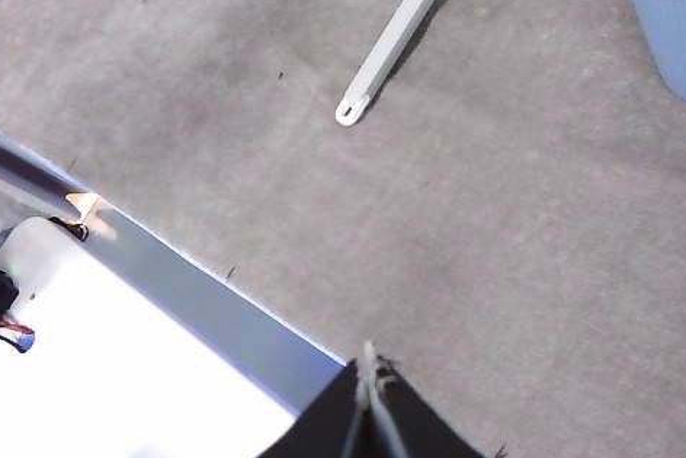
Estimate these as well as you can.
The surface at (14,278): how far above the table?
approx. 0.0 cm
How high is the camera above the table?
approx. 34.2 cm
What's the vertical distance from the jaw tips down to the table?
approx. 22.1 cm
